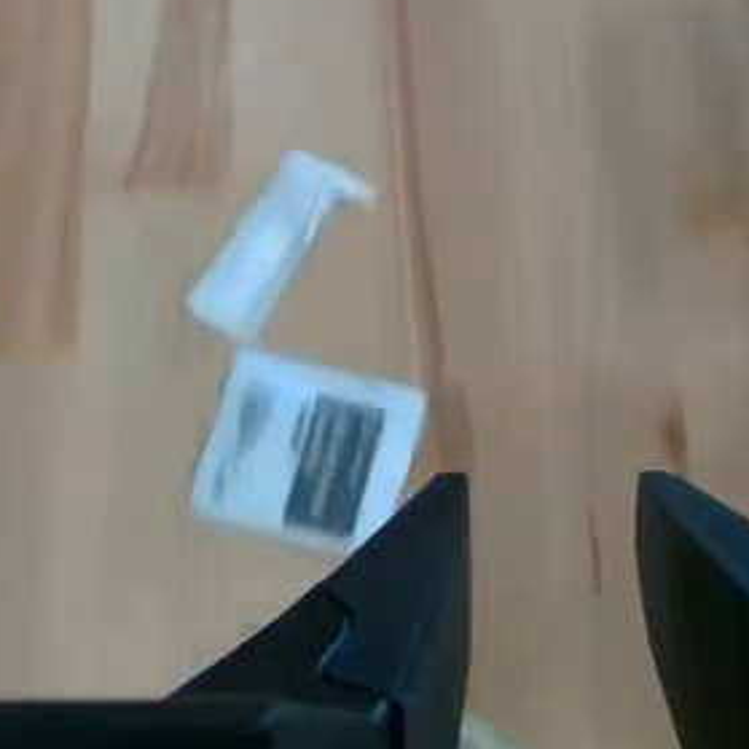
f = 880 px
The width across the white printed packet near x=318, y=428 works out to 5.5 cm.
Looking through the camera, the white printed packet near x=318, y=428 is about 24.8 cm away.
